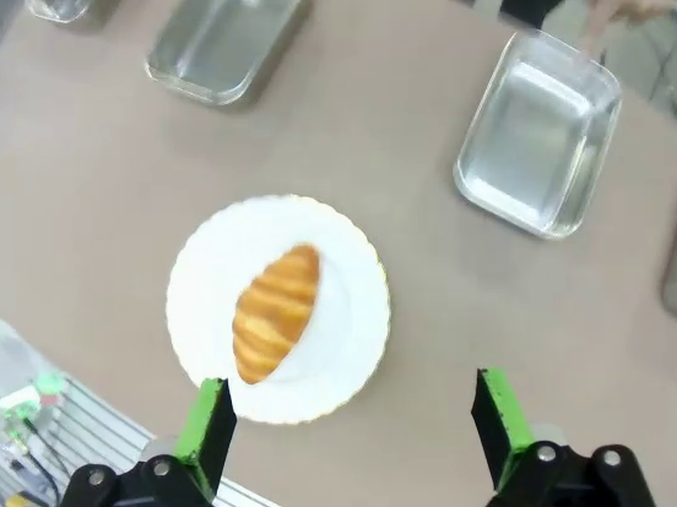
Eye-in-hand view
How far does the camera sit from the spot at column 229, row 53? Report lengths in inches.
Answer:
17.4 in
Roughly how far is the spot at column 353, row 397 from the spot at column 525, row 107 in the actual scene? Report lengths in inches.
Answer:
13.5 in
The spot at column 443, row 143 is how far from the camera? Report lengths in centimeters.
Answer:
42.1 cm
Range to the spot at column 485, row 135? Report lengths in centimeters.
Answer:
41.6 cm
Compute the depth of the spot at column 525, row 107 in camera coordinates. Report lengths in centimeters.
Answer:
41.2 cm
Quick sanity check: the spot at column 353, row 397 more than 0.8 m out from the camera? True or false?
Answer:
false
